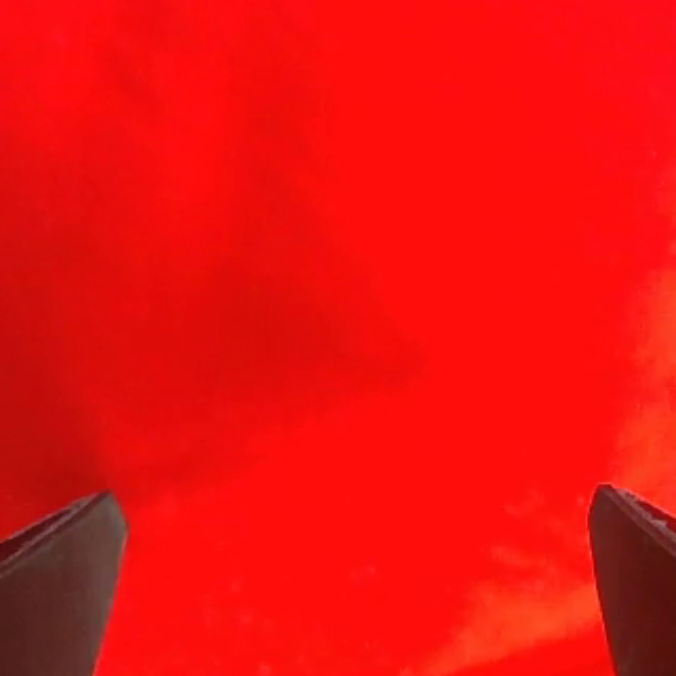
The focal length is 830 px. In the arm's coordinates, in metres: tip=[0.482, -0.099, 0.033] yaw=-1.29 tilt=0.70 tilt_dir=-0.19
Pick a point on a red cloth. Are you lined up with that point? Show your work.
Red cloth: pixel (338, 230)
Spot straight below the gripper: (317, 475)
Error right in the picture ≈ 0.004 m
Error up in the picture ≈ 0.049 m
Picture right, in the arm's axes = (cos(yaw), sin(yaw)) = (cos(-1.29), sin(-1.29)) = (0.277, -0.961)
Picture up, in the arm's axes = (-sin(yaw), cos(yaw)) = (0.961, 0.277)
Move = error right × picture right + error up × picture up = 0.004 × (0.277, -0.961) + 0.049 × (0.961, 0.277) = (0.048, 0.010) m
Goal = tip + move = (0.482, -0.099) + (0.048, 0.010) = (0.530, -0.089) m
Distance to move = √(0.048² + 0.010²) = 0.049 m
Lined up (within 0.02 m)? 0.049 ≥ 0.02, so no
